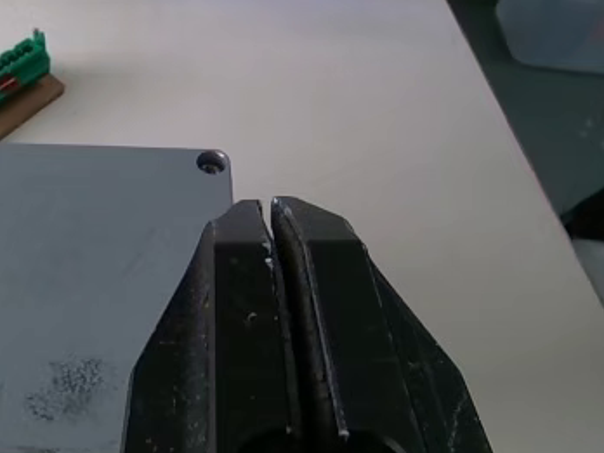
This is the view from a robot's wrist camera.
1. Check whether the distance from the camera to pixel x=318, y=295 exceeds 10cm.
no
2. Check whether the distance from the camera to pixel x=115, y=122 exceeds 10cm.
yes
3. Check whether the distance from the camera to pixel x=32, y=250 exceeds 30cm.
no
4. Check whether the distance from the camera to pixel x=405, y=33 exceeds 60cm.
no
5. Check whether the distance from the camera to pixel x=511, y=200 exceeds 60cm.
no
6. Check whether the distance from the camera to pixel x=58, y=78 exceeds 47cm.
no
